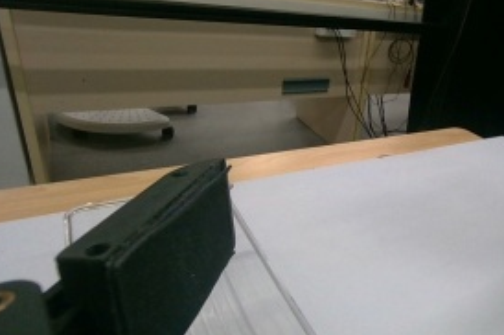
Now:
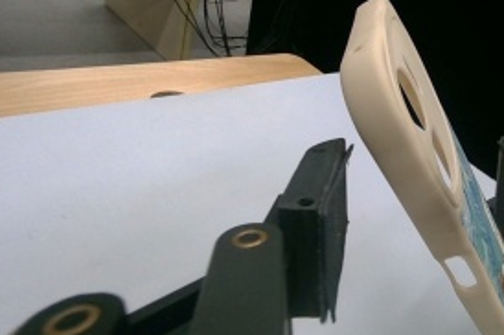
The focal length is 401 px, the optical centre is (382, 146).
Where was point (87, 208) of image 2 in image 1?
[368, 212]
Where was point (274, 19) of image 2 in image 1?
[427, 110]
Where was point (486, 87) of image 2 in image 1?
out of view
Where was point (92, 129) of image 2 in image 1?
[357, 173]
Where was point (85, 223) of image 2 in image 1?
[370, 219]
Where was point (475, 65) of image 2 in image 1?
out of view
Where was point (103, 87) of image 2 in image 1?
[349, 153]
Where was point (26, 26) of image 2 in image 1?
[250, 138]
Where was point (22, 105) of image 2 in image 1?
[315, 164]
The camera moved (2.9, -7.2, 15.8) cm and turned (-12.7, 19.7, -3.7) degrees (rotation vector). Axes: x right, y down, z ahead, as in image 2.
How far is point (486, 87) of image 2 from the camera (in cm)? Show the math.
In image 1: out of view, so can't triangulate
Estimated depth ≈ 122.8 cm
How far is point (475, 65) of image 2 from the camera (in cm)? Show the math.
In image 1: out of view, so can't triangulate
Estimated depth ≈ 123.7 cm
